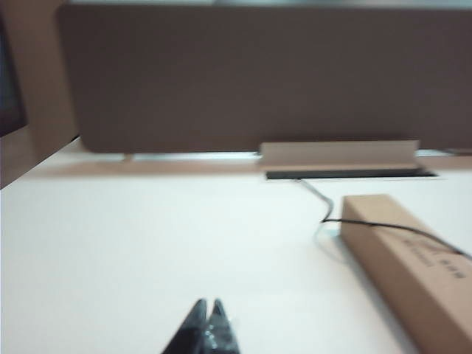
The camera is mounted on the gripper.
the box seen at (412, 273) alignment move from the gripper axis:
16.6 cm right, 15.0 cm down
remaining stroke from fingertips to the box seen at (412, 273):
16.8 cm
